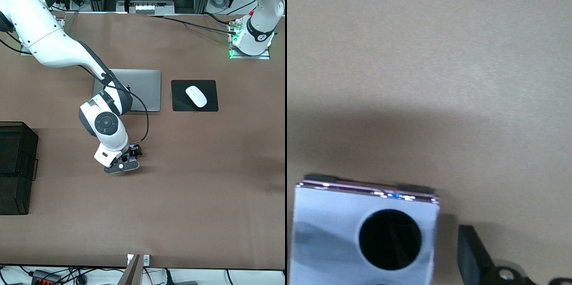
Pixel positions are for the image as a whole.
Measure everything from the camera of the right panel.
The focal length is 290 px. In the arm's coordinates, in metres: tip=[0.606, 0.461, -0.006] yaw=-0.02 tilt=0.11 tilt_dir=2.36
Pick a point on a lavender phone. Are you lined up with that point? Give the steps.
Lavender phone: at (364, 242)
Where the gripper would land: (375, 231)
Gap right in the image ~ -0.003 m
Gap up in the image ~ 0.001 m
Image right, in the arm's axes = (cos(yaw), sin(yaw)) = (cos(-0.02), sin(-0.02)) = (1.000, -0.020)
Image up, in the arm's axes = (-sin(yaw), cos(yaw)) = (0.020, 1.000)
Move = gap right * image right + gap up * image up = -0.003 * (1.000, -0.020) + 0.001 * (0.020, 1.000) = (-0.003, 0.001) m
New position = tip + move = (0.606, 0.461) + (-0.003, 0.001) = (0.603, 0.462) m
Distance to move = sqrt((-0.003)**2 + 0.001**2) = 0.003 m
Lined up (within 0.02 m)? 0.003 < 0.02, so yes
